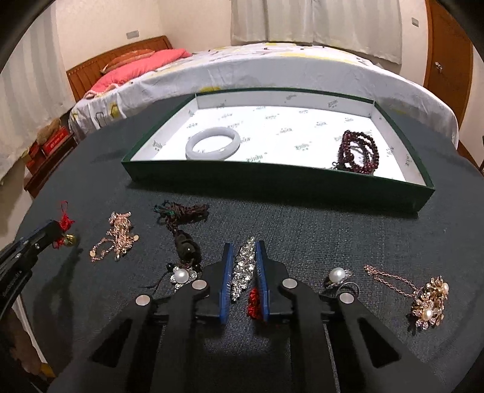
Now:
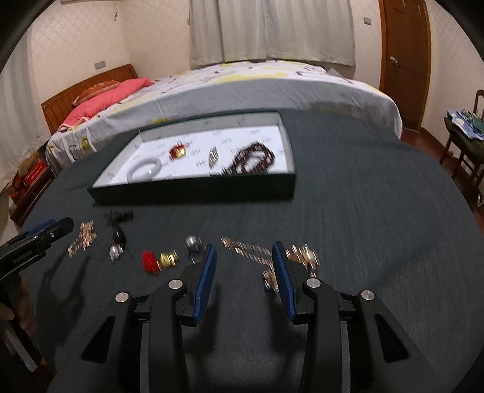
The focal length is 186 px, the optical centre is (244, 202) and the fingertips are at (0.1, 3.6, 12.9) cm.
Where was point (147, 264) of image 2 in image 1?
[251, 309]
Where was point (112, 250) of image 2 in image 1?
[178, 275]
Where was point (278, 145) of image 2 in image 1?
[382, 142]
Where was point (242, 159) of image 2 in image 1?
[349, 152]
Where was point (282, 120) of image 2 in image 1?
[381, 113]
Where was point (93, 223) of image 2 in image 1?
[130, 216]
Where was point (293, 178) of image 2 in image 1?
[429, 192]
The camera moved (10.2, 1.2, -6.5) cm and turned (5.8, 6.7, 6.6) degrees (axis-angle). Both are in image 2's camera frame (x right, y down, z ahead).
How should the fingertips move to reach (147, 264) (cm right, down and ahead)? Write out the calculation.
Match in image 1: (251, 309)
Lens distortion: too large to triangulate
Depth ~ 15.9 cm
Right of the camera ~ -9.6 cm
Down from the camera ~ 6.1 cm
Offset = (right, down, depth) - fingertips = (-9.6, 6.1, 15.9) - (0.1, 3.6, 12.9) = (-9.7, 2.5, 3.0) cm
If I closed now, would that point be between the fingertips? no
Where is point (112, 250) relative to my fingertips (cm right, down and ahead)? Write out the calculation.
Match in image 1: (178, 275)
Lens distortion: too large to triangulate
Depth ~ 17.3 cm
Right of the camera ~ -15.6 cm
Down from the camera ~ 5.6 cm
Offset = (right, down, depth) - fingertips = (-15.6, 5.6, 17.3) - (0.1, 3.6, 12.9) = (-15.7, 2.0, 4.4) cm
If I closed now, would that point be between the fingertips? no
